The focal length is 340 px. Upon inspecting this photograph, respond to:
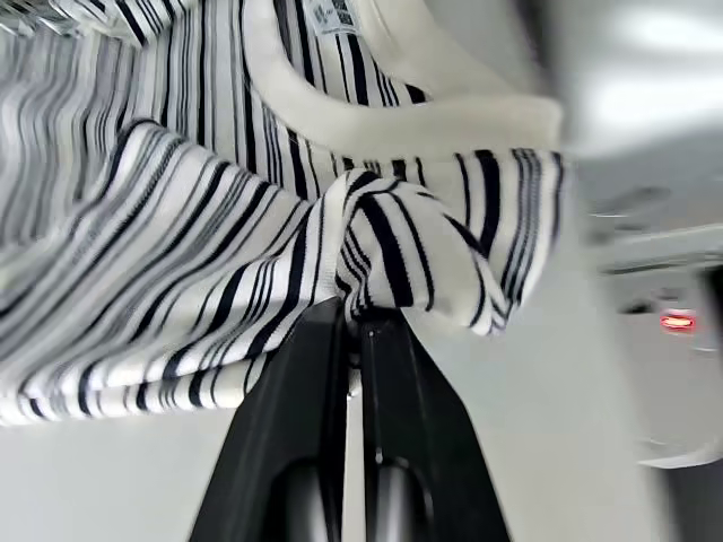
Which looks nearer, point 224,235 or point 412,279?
point 412,279

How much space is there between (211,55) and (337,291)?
5.83 inches

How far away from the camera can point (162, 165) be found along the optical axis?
13.9cm

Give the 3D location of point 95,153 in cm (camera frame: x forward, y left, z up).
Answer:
(14.8, 11.7, 5.9)

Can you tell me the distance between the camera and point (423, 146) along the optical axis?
128 mm

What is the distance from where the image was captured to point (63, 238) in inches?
5.42

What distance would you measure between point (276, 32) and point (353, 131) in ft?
0.23

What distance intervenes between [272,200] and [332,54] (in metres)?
0.07

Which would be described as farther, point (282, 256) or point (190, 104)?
point (190, 104)

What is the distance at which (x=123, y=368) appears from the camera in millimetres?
117

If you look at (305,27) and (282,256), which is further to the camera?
(305,27)

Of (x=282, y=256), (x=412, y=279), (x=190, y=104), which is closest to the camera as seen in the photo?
(x=412, y=279)

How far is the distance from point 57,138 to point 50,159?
0.47 inches

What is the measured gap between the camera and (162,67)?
0.548ft

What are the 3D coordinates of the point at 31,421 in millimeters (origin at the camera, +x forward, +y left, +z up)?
(120, 119, -47)

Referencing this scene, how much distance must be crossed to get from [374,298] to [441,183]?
0.212ft

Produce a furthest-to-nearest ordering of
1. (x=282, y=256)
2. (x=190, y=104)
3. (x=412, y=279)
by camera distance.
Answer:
(x=190, y=104) > (x=282, y=256) > (x=412, y=279)

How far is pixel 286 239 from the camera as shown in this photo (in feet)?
0.40

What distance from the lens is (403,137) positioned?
12.7 centimetres

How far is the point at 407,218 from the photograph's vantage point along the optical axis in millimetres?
87

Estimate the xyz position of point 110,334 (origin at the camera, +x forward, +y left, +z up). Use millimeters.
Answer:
(123, 91, -16)

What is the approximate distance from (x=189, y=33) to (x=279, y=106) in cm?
8.2

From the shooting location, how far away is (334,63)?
0.479ft
